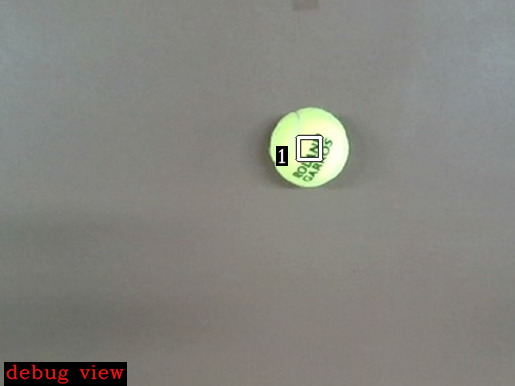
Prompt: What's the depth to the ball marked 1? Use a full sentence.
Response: From the lens, the ball marked 1 is about 48.3 centimeters away.

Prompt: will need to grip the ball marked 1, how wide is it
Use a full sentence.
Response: A grasp on the ball marked 1 requires a jaw opening of about 7.1 centimeters.

